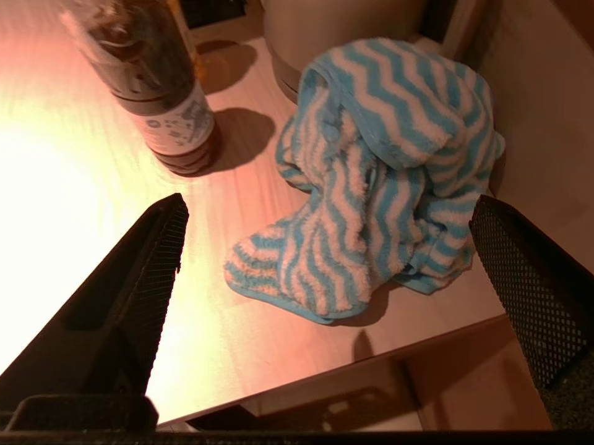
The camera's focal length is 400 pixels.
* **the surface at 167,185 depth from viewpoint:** 381 mm.
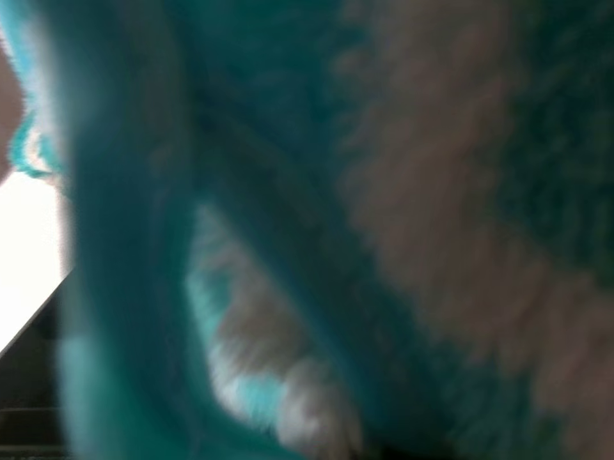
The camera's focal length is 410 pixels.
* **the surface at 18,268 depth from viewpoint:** 146 mm.
